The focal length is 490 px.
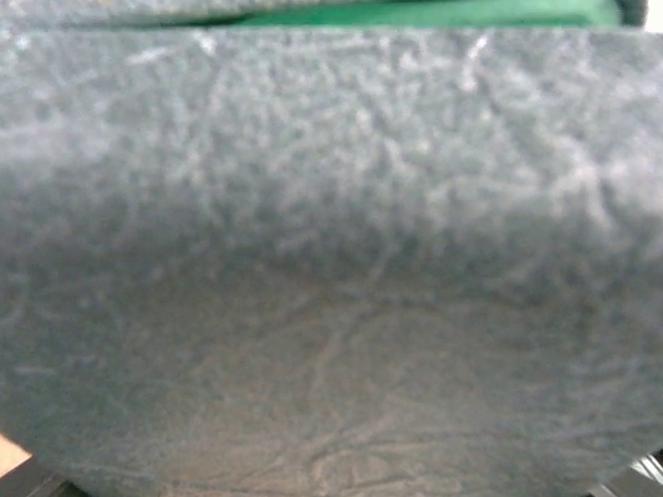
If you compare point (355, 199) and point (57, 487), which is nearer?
point (355, 199)

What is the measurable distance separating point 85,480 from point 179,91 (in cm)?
5.1

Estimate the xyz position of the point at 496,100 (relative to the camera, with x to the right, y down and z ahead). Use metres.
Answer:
(0.014, -0.012, 0.040)

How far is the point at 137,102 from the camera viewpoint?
3.9 cm

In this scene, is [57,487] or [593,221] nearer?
[593,221]

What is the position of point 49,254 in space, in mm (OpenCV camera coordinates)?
(-23, 0, 39)

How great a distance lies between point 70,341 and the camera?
0.146 feet

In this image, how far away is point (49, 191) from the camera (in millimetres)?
37

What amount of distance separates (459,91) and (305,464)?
4.3 centimetres

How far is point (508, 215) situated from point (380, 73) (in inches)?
0.62

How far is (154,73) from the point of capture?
40 millimetres

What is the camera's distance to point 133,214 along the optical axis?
3.8 cm

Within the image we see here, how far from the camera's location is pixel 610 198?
38 mm

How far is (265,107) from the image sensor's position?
4.0 centimetres

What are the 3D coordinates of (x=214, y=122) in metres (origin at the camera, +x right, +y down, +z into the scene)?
(-0.009, -0.010, 0.039)

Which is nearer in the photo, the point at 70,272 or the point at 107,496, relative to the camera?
the point at 70,272

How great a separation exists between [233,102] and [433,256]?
2.1cm

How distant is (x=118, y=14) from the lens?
0.141ft

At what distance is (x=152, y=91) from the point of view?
1.56 inches

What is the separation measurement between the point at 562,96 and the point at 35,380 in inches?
2.20
